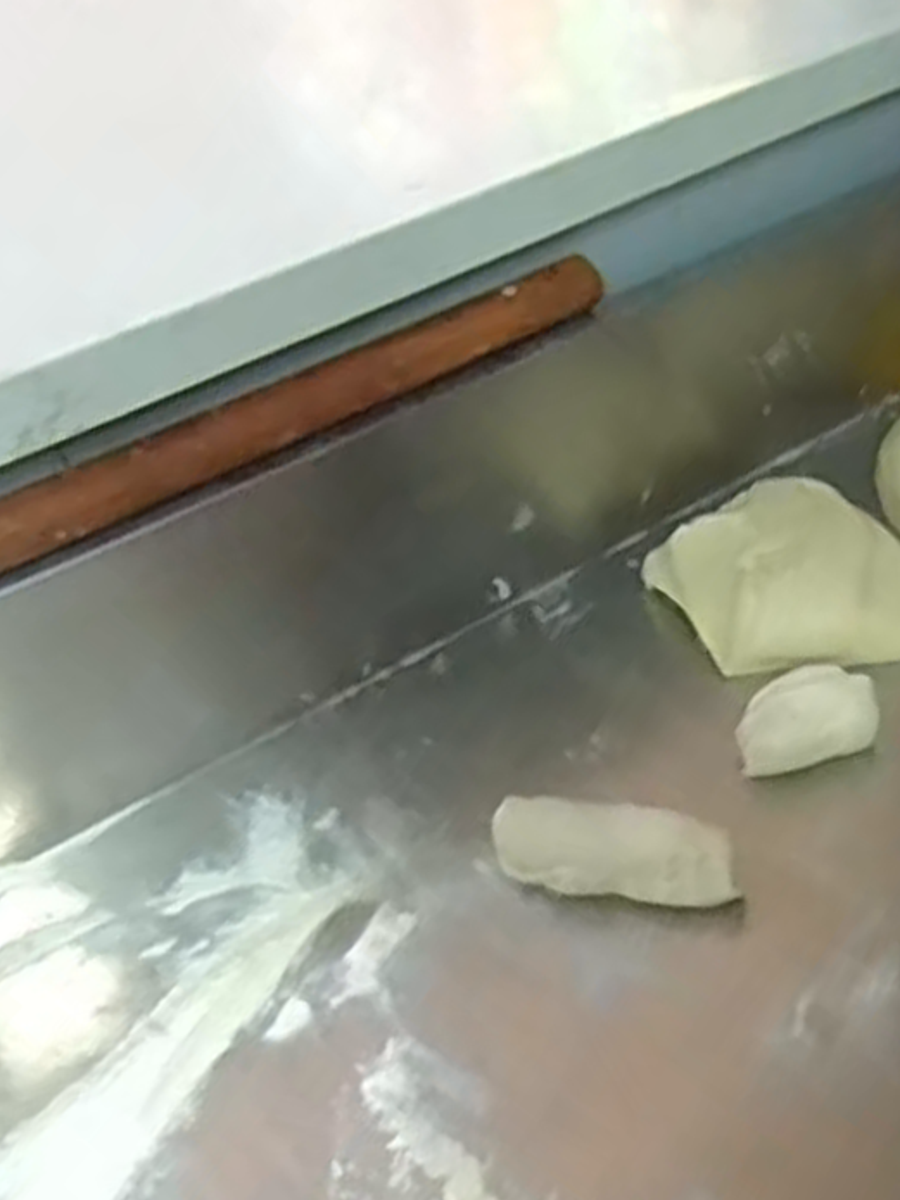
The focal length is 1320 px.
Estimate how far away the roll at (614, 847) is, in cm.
69.7
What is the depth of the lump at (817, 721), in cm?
76.6
